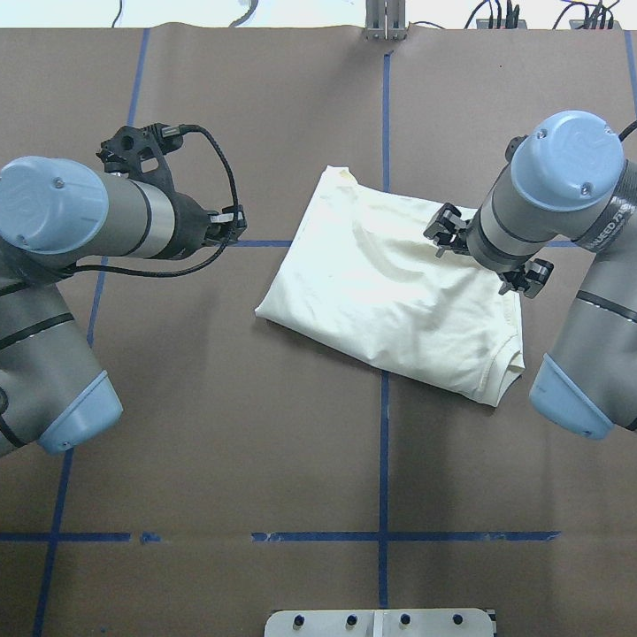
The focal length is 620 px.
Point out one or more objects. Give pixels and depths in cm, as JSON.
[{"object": "aluminium frame post", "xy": [385, 20], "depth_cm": 99.1}]
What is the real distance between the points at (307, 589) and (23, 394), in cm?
39.2
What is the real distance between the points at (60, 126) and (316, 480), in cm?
68.9
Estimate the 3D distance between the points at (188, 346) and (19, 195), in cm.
38.3
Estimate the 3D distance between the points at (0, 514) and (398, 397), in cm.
51.0
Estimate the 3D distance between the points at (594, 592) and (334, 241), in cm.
55.6
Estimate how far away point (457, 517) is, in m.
0.77
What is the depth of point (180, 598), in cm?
73.0
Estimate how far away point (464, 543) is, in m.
0.76
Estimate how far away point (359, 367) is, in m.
0.83
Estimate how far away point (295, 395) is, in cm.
81.9
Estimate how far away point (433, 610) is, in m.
0.71
